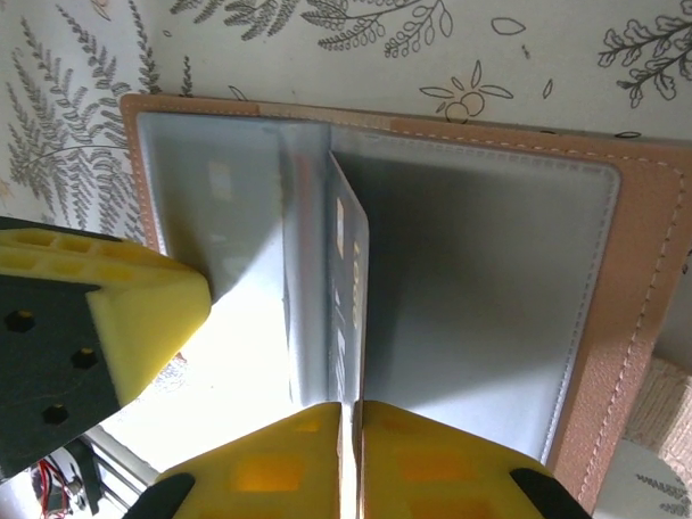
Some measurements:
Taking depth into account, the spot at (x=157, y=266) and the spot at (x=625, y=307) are twelve centimetres apart.
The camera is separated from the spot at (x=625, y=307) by eight centimetres.
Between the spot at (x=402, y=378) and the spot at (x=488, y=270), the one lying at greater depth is the spot at (x=402, y=378).
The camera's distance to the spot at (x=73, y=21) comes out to sixteen centimetres.
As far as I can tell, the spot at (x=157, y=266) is fourteen centimetres from the camera.
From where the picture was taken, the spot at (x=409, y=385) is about twelve centimetres away.
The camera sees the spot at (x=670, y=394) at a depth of nine centimetres.
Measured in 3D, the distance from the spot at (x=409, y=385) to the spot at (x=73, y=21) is seventeen centimetres.
